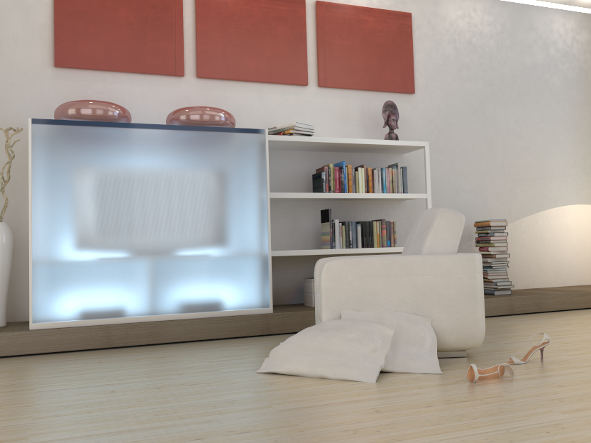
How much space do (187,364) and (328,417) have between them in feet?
4.75

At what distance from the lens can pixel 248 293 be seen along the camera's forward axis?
4680 millimetres

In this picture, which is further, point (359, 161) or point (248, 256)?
point (359, 161)

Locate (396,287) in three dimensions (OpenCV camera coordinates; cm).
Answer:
(55, 36, 339)

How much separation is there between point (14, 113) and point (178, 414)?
10.8 feet

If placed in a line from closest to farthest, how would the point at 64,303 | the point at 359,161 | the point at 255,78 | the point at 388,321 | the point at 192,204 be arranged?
the point at 388,321
the point at 64,303
the point at 192,204
the point at 255,78
the point at 359,161

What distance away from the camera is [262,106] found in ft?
18.1

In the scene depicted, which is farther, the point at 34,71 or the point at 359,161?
the point at 359,161

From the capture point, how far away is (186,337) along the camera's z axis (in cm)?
447

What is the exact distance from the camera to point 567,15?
6.83 meters

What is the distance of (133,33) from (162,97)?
1.82 feet

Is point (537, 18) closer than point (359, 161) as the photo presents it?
No

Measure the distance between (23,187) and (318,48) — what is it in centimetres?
277

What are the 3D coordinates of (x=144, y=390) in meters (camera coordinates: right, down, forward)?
(-0.70, 0.78, 2.95)

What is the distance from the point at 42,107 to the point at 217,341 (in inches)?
88.7

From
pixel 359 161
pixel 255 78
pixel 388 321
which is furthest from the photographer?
pixel 359 161

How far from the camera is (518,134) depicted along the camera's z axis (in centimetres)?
650

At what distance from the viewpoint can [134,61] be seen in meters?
5.12

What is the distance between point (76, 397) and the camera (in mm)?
2836

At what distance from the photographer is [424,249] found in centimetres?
355

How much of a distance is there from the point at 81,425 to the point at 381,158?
4.12 m

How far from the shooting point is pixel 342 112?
19.0 ft

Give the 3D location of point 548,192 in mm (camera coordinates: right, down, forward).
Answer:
(2684, -312, 6597)
